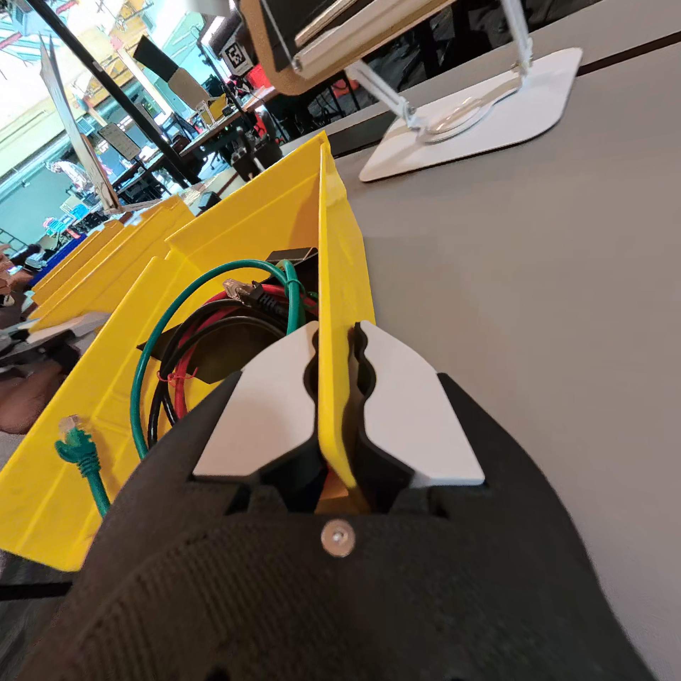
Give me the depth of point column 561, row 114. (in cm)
approx. 26.0 centimeters
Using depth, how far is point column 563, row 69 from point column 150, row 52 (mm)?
approx. 2831 millimeters
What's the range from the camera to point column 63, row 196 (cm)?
approx. 478.0 centimeters
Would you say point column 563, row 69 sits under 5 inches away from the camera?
no
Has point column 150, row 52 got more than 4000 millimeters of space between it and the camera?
no
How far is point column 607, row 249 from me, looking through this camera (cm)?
approx. 17.4 centimeters
